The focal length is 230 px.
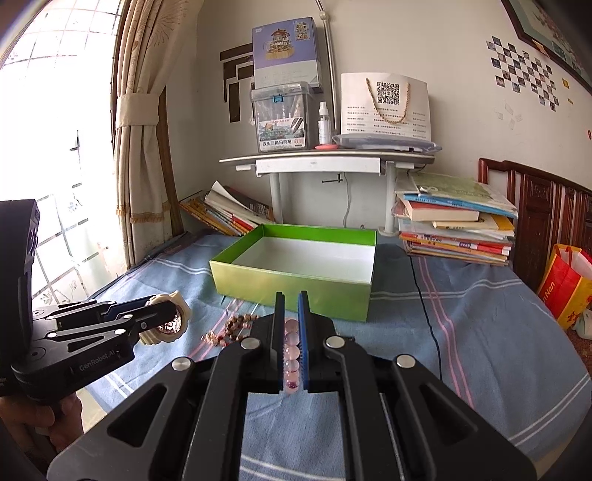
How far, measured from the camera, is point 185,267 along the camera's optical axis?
517 mm

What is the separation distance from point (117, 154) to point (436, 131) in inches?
35.47

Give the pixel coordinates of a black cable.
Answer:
(424, 307)

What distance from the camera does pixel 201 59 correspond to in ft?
2.02

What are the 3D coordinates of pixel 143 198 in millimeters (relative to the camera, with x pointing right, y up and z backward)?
(-404, 115, -512)

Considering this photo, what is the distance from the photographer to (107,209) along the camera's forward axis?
53.7cm

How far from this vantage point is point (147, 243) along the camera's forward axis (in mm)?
560

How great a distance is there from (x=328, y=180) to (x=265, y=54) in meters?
0.45

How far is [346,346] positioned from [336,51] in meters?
0.78

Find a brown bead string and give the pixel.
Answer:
[235, 325]

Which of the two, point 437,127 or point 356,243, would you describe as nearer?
point 356,243

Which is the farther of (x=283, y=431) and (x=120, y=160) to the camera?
(x=120, y=160)

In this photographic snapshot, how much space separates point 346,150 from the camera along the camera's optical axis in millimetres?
405

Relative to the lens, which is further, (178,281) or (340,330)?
(178,281)

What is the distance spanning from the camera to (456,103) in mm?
475

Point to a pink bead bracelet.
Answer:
(292, 351)

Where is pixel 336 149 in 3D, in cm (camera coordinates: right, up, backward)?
(8.7, 18.2, -42.5)

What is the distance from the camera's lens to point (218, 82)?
0.65 metres

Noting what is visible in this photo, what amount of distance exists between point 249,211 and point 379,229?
396 millimetres

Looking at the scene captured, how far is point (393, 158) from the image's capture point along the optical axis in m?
0.38
